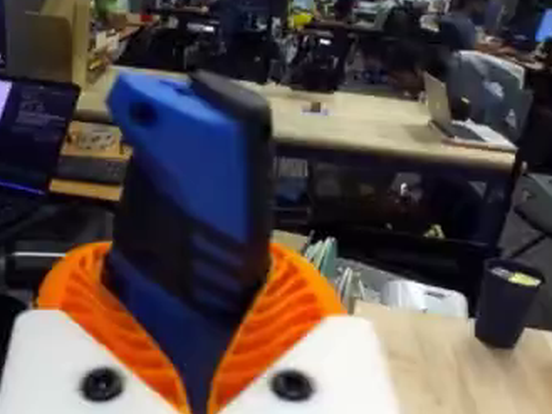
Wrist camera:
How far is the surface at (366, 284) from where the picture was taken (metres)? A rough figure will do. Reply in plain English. Judging by eye, the surface at (366, 284) is 1.1 m from the camera.
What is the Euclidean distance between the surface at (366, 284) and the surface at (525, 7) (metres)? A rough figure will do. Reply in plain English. Measured in 3D, the distance from the surface at (366, 284) to the surface at (525, 7) is 5.3 m.
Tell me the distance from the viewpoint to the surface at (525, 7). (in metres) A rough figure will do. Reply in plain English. The distance from the camera to the surface at (525, 7) is 5.6 m.
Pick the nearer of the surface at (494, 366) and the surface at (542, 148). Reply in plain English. In the comparison between the surface at (494, 366) and the surface at (542, 148), the closer to the camera is the surface at (494, 366).
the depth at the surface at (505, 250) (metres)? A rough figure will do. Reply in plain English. The distance between the camera and the surface at (505, 250) comes out to 3.3 m.
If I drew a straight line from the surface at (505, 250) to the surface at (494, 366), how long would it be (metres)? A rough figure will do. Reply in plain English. The segment joining the surface at (505, 250) and the surface at (494, 366) has a length of 2.6 m.
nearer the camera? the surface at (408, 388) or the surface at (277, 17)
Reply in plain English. Measured from the camera, the closer of the surface at (408, 388) and the surface at (277, 17) is the surface at (408, 388).
